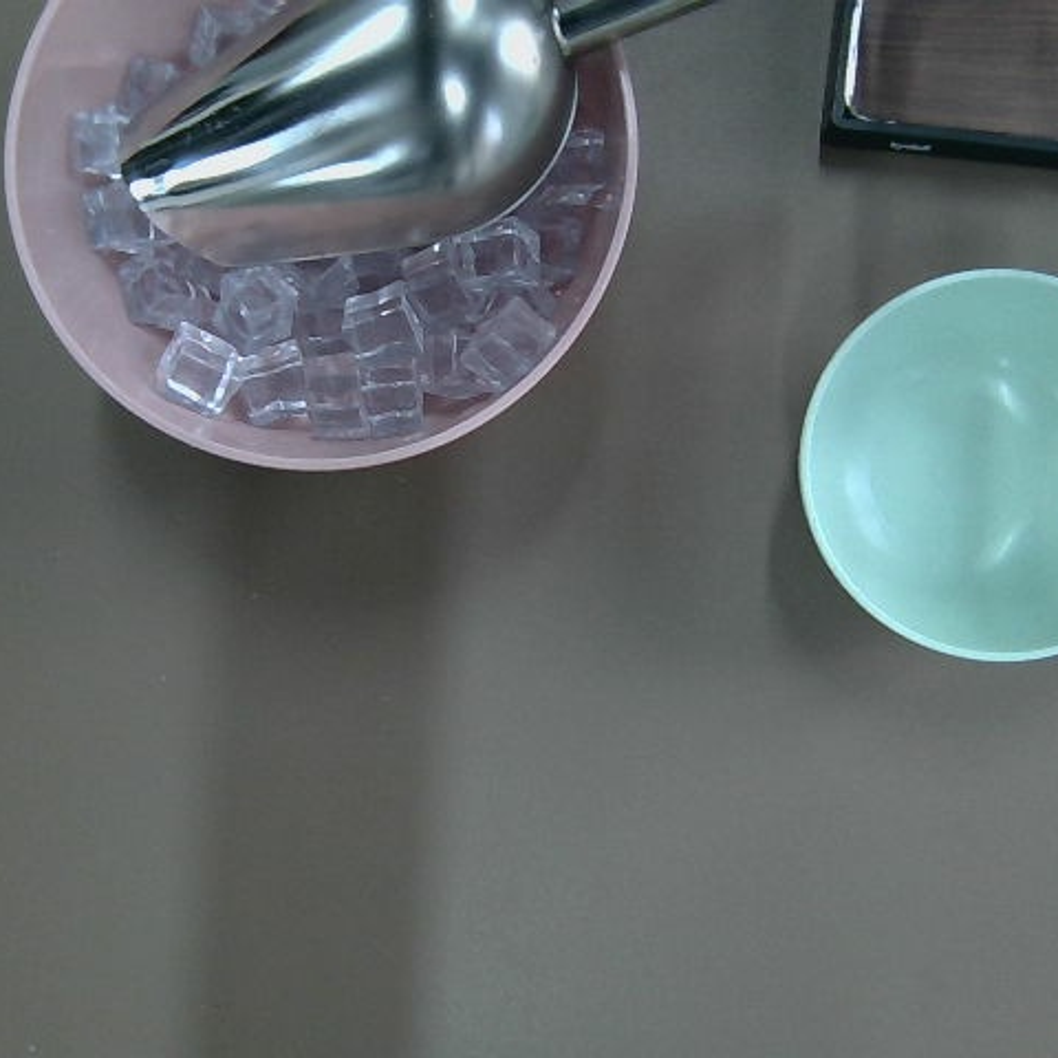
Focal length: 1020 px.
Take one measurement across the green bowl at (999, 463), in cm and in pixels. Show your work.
Real size ~ 13.6 cm
Edges: (999, 272), (999, 660)
Size in the image = 660 - 272 = 388 px
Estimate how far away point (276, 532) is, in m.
0.416
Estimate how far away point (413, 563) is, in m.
0.414
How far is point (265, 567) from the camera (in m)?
0.416
